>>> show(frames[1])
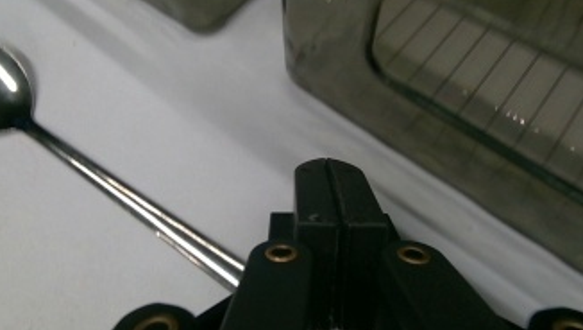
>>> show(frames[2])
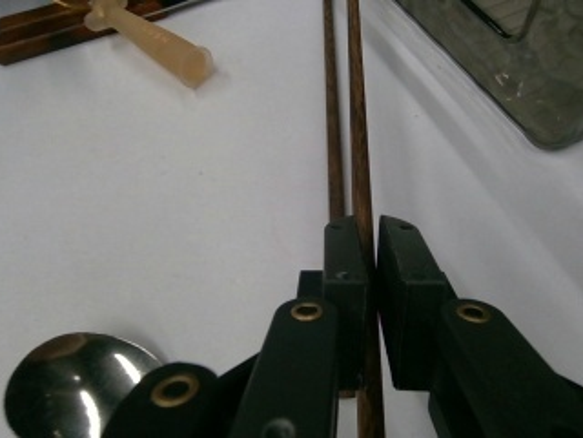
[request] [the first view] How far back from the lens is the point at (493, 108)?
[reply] The point at (493, 108) sits 0.090 m from the camera.
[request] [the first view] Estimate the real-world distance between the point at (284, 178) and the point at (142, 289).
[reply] As the crow flies, the point at (284, 178) to the point at (142, 289) is 0.056 m.
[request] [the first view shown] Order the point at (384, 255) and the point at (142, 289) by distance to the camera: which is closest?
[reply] Checking the point at (384, 255) against the point at (142, 289), the one with less depth is the point at (384, 255).
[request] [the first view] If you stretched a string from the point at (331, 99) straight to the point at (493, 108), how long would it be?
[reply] From the point at (331, 99) to the point at (493, 108) it is 0.057 m.
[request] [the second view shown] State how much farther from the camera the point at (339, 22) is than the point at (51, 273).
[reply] From the viewpoint, the point at (339, 22) is farther than the point at (51, 273) by approximately 0.048 m.
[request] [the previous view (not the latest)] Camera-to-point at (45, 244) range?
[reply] From where the picture was taken, the point at (45, 244) is about 0.125 m away.
